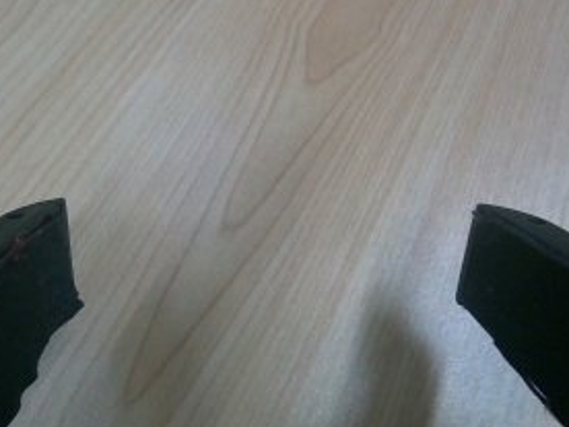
### Is the separation between point (320, 285) and the camera under 29 centimeters? Return a boolean.
True

### Is point (260, 343) further away from the camera than point (85, 141)? Return a boolean.
False

### Which is closer to the camera if you compare point (87, 11) and point (116, 244)?
point (116, 244)

